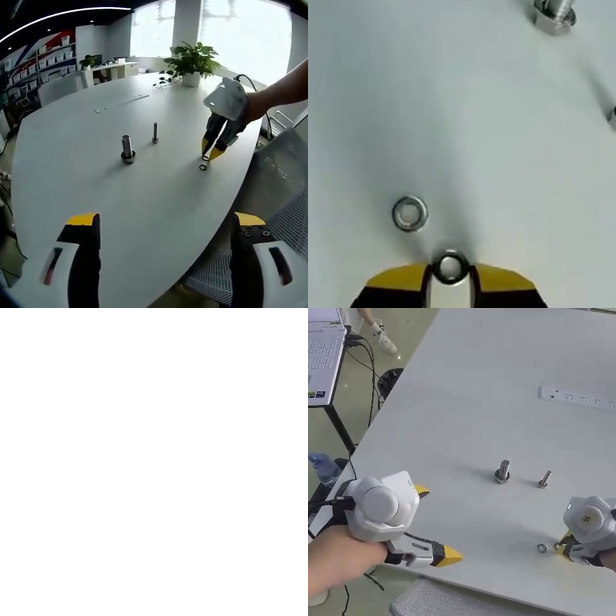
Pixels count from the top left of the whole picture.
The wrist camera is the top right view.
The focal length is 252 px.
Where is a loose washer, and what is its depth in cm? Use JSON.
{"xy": [408, 213], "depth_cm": 13.1}
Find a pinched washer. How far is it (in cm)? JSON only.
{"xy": [448, 265], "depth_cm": 12.1}
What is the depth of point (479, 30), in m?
0.170
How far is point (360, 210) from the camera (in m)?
0.132
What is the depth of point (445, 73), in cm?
15.7
